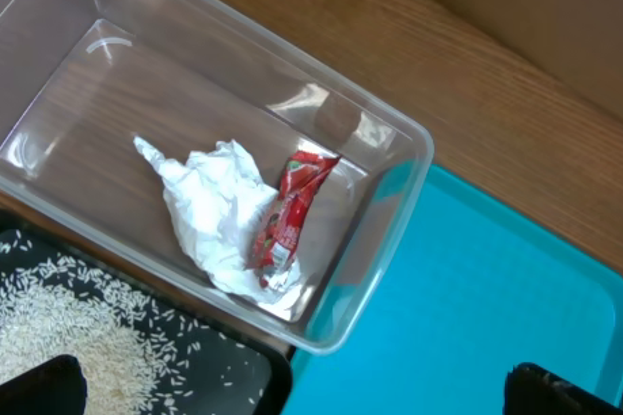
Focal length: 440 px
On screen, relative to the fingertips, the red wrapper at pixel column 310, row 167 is higher.
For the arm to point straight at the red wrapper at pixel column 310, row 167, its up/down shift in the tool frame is 5.4 cm down.
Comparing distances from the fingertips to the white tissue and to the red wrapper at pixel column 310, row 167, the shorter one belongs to the white tissue.
